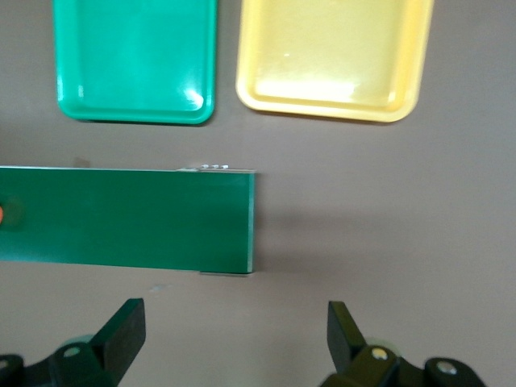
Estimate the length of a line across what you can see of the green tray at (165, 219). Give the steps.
Actual size ~ 14.5 cm
Edges: (125, 265), (127, 170)
Apparent size = sqrt((127 - 125)**2 + (265 - 170)**2) = 95 px
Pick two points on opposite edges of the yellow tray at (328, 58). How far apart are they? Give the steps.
Actual size ~ 26.7 cm
Edges: (239, 47), (423, 62)
Apparent size = sqrt((423 - 239)**2 + (62 - 47)**2) = 185 px
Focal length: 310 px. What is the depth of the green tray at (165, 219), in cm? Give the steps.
Depth = focal length * actual size / apparent size = 310 * 14.5 / 95 = 47.3 cm
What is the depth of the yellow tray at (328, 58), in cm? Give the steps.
Depth = focal length * actual size / apparent size = 310 * 26.7 / 185 = 44.7 cm
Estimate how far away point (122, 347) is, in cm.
12.6
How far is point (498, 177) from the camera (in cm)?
48.5
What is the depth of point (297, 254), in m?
0.53
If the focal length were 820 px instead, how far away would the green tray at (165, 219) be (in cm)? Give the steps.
Depth = focal length * actual size / apparent size = 820 * 14.5 / 95 = 125.2 cm
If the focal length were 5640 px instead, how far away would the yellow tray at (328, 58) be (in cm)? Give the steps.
Depth = focal length * actual size / apparent size = 5640 * 26.7 / 185 = 814.0 cm
